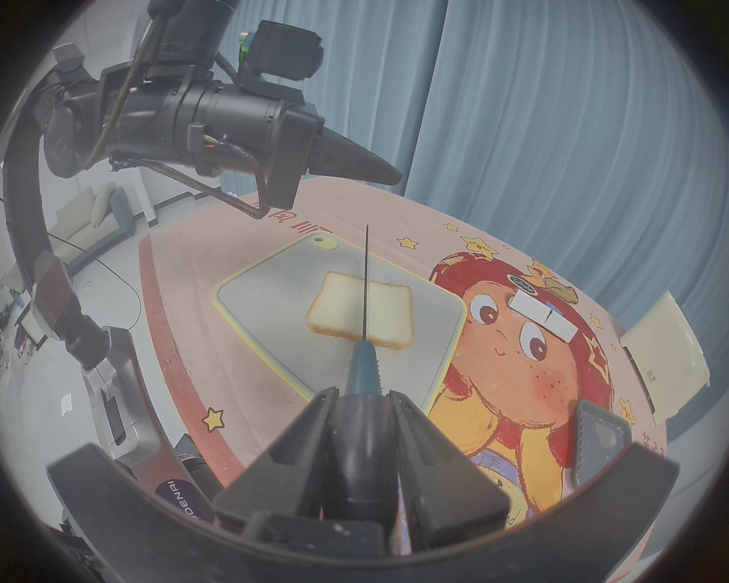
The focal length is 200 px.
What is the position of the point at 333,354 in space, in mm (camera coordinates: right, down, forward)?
(-28, 55, 168)

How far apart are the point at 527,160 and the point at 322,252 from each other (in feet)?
3.007

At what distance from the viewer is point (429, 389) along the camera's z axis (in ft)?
0.504

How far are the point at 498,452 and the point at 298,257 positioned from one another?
12.16 inches

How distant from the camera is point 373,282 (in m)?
0.225

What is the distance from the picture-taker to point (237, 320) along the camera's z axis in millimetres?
179

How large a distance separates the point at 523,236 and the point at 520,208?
0.417 ft

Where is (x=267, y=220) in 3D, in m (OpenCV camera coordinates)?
(-0.182, -0.133, 0.335)

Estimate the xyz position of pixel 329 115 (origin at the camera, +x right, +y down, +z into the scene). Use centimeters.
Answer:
(-21.8, -110.0, 96.5)

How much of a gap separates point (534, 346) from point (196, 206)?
3.414 metres

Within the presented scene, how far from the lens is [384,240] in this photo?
0.324m

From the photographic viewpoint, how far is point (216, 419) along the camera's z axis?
11.3 cm

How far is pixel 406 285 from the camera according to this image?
0.800ft

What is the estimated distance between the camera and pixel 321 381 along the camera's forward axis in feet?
0.491

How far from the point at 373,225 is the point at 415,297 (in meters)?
0.190

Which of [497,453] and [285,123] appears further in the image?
[497,453]

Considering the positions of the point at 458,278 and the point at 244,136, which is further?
the point at 458,278

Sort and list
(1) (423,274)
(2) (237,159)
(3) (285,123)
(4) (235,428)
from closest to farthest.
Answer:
1. (3) (285,123)
2. (2) (237,159)
3. (4) (235,428)
4. (1) (423,274)

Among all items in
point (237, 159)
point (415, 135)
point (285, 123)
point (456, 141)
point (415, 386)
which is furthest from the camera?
point (415, 135)

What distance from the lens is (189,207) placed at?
2066 millimetres

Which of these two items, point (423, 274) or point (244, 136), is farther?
point (423, 274)

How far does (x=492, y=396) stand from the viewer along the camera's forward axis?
15.3 cm

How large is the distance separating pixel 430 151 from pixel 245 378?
1.035 meters
